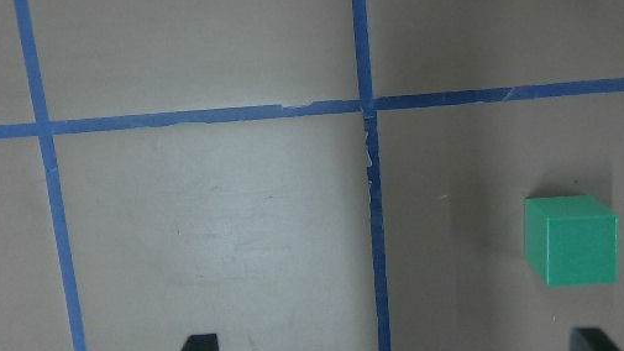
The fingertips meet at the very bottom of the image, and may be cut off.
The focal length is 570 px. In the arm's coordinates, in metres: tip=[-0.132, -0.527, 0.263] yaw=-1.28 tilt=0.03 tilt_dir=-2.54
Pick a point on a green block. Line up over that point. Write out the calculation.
Green block: at (571, 231)
Spot straight below the gripper: (362, 165)
Offset right in the image ≈ 0.139 m
Offset up in the image ≈ -0.038 m
Image right, in the arm's axes = (cos(yaw), sin(yaw)) = (cos(-1.28), sin(-1.28)) = (0.287, -0.958)
Image up, in the arm's axes = (-sin(yaw), cos(yaw)) = (0.958, 0.287)
Move = offset right × image right + offset up × image up = 0.139 × (0.287, -0.958) + (-0.038) × (0.958, 0.287) = (0.003, -0.144) m
Target = tip + move = (-0.132, -0.527) + (0.003, -0.144) = (-0.129, -0.671) m
Distance to move = √(0.003² + (-0.144)²) = 0.144 m
Lined up before moving (within 0.02 m)? 0.144 ≥ 0.02, so no
